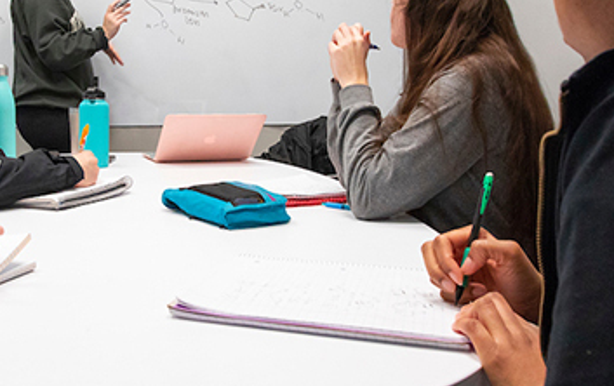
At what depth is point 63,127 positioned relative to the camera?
2.89 meters

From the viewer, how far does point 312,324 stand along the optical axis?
76 centimetres

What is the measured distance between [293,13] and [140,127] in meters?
0.95

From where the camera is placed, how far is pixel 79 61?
2830 mm

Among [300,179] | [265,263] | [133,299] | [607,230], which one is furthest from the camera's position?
[300,179]

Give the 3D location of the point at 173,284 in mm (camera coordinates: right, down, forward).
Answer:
(-168, 113, 892)

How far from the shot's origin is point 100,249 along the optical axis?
104cm

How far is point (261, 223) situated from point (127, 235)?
9.1 inches

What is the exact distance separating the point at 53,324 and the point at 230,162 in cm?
131

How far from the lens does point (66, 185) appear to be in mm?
1363

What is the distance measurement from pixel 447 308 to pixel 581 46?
368 millimetres

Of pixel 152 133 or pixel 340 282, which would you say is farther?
pixel 152 133

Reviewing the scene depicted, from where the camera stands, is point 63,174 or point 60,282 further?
point 63,174

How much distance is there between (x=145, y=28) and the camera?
3.38 metres

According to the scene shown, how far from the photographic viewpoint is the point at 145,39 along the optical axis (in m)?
3.39

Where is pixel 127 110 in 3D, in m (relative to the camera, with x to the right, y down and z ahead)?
(-0.88, -0.40, 3.42)

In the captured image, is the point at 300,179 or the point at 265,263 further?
the point at 300,179

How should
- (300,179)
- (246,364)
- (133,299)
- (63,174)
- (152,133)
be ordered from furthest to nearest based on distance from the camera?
(152,133) → (300,179) → (63,174) → (133,299) → (246,364)

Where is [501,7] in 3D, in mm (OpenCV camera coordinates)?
(375, -369, 1472)

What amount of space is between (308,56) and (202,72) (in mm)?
534

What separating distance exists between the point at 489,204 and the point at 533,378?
2.20 ft

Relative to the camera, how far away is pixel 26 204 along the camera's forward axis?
51.4 inches

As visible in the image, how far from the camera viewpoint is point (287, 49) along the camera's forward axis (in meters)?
3.55
